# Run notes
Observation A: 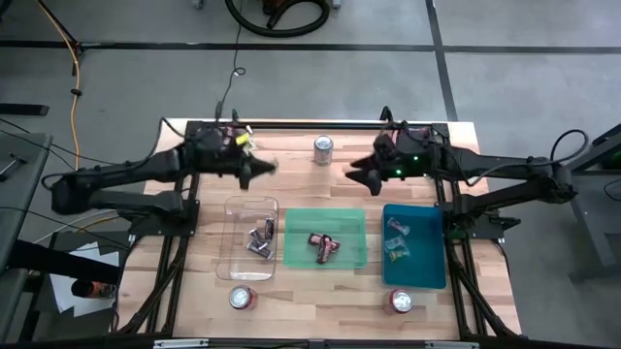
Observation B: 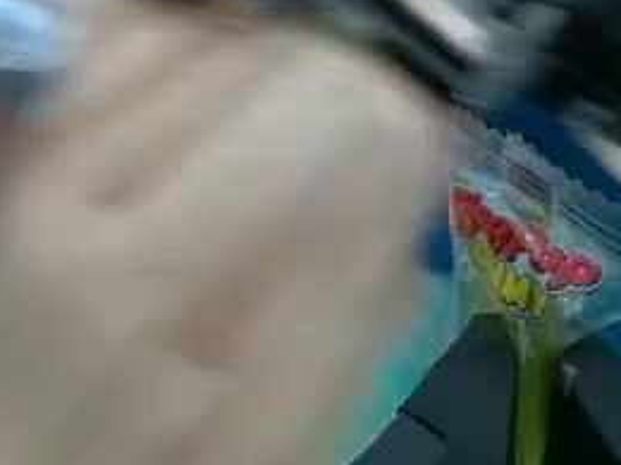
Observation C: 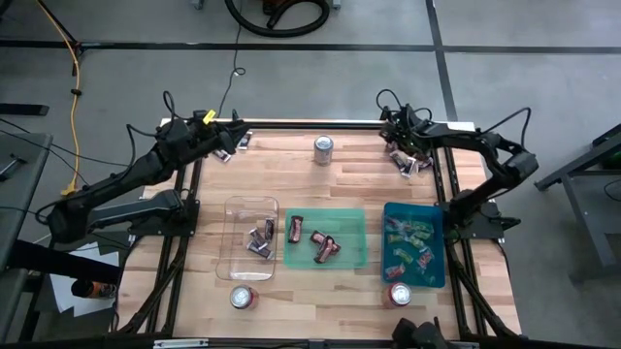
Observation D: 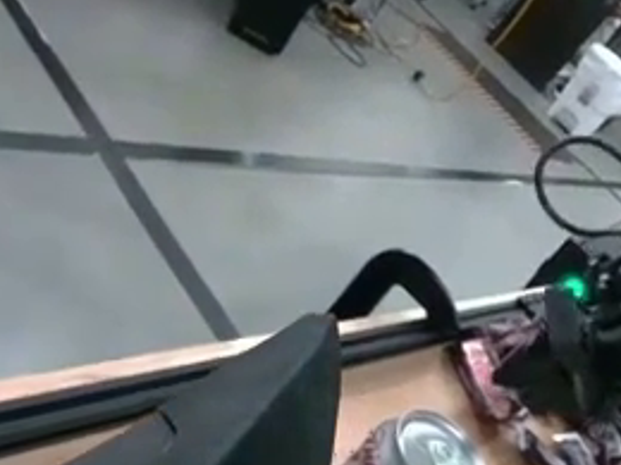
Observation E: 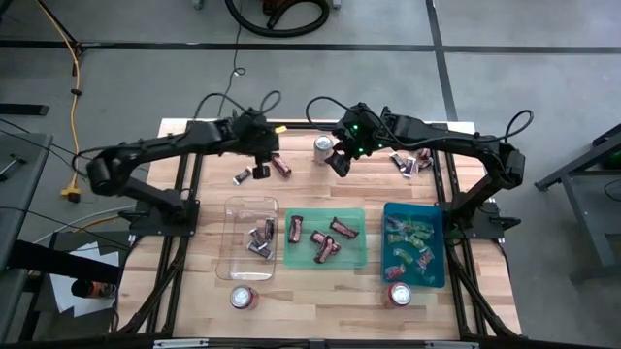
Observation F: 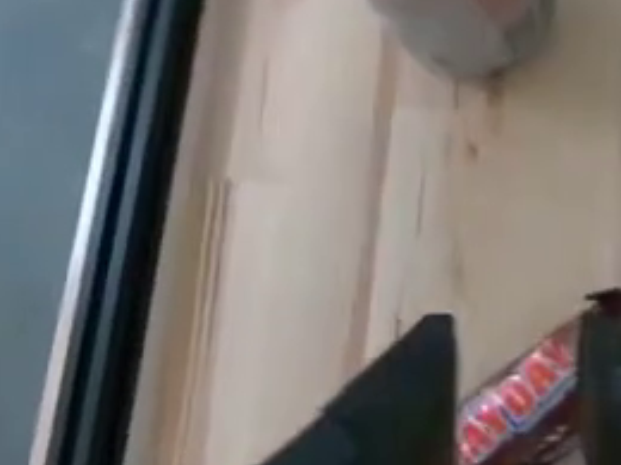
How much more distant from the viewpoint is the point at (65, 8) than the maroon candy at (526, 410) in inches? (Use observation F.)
About 57.6 in.

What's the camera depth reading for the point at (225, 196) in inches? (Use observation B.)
18.9 in.

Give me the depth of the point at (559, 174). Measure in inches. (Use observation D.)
Somewhere near 180.0 in.

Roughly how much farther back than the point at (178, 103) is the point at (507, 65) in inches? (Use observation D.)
It's 115.4 in farther away.

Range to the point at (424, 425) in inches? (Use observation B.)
2.8 in.

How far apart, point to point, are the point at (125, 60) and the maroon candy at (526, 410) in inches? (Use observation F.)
Roughly 8.8 in.

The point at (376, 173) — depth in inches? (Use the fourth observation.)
125.3 in or so.

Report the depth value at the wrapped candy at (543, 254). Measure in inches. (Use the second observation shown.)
I'd estimate 4.2 in.

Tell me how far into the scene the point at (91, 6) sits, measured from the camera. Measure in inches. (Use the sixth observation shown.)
Approximately 65.6 in.

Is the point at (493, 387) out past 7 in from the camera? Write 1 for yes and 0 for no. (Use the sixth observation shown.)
1

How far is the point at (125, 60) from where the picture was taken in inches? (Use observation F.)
Its depth is about 13.7 in.

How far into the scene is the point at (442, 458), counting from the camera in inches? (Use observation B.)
Roughly 2.6 in from the viewpoint.

